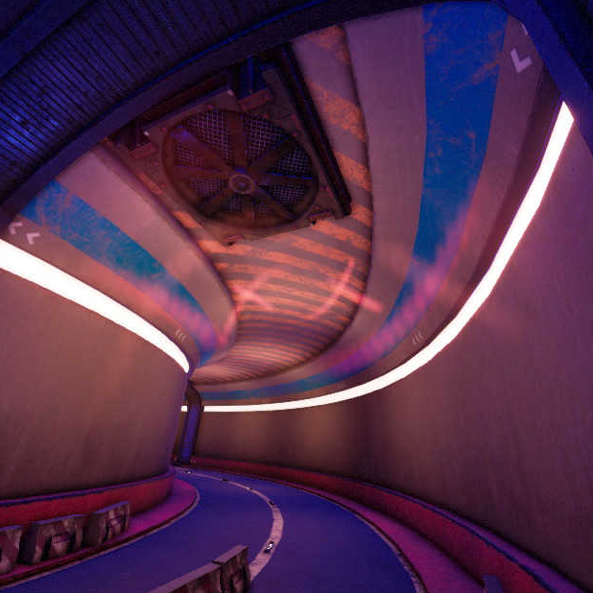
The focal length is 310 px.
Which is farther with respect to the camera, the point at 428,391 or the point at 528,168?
the point at 428,391

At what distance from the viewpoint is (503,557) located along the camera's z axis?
24.3ft

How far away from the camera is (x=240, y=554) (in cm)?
780

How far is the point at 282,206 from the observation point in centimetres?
1114

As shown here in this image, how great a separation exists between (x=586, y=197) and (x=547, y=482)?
5791 millimetres

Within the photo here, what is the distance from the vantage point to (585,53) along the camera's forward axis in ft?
9.21

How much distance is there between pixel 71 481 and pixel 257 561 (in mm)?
7308

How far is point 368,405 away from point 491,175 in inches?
827

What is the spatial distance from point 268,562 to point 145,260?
12075 millimetres

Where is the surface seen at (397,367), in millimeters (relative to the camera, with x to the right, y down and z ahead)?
(6833, 4804, 20704)

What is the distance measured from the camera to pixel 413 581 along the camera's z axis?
911cm

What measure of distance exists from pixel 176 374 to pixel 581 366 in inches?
762

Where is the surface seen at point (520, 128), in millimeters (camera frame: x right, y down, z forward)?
(3961, -2980, 5422)

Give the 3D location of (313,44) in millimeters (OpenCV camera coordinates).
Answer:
(398, -5940, 7230)

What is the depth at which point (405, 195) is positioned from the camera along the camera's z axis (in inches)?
378

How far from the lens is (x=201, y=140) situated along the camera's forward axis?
30.8 feet

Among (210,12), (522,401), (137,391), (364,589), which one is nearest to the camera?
(210,12)

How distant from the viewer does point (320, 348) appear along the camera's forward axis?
91.8 ft

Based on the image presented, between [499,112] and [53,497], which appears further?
[53,497]

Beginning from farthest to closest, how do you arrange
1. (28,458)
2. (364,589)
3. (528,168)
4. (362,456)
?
(362,456)
(28,458)
(364,589)
(528,168)

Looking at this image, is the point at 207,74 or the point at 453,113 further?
the point at 207,74

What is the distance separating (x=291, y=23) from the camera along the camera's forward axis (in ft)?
20.2

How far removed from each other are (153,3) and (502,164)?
26.7 feet
